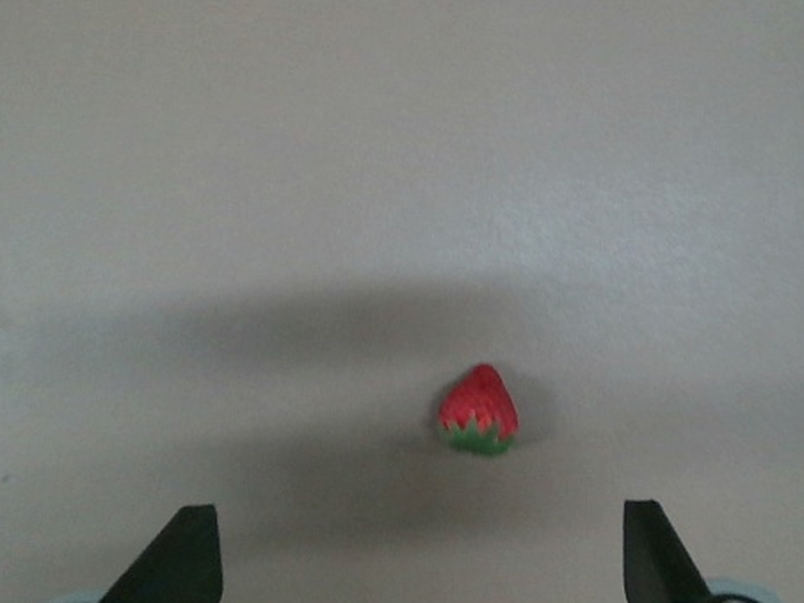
For alignment with the red strawberry, is a rightward move of the end effector required?
Yes.

What's the forward offset of the red strawberry from the fingertips along the tool axis, in millimeters? Leave out the unit.
121

